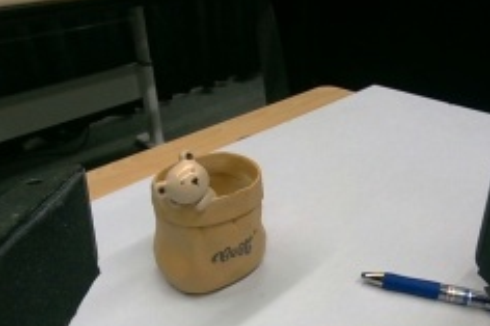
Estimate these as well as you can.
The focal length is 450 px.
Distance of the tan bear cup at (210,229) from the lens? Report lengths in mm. 300 mm
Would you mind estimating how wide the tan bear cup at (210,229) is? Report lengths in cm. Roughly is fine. 7 cm
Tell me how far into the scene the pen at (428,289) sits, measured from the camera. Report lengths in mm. 314 mm
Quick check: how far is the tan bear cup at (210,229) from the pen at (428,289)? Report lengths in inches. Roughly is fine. 6 in
